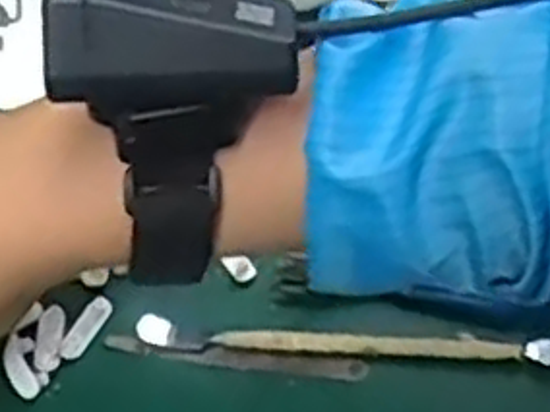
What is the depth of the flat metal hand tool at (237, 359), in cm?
42.3
